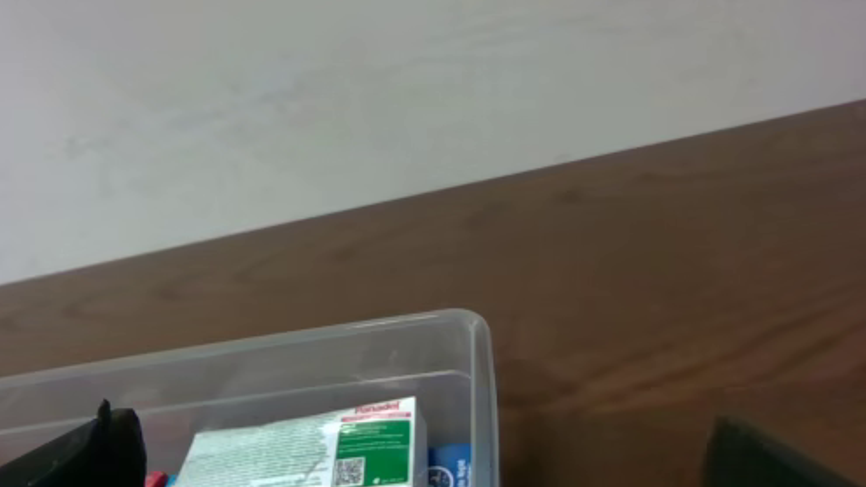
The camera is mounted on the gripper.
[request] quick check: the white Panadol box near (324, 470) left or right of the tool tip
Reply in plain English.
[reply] left
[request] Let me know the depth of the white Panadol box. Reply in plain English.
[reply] The depth is 24.8 cm.
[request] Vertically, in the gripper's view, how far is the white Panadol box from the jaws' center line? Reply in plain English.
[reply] 11.9 cm down.
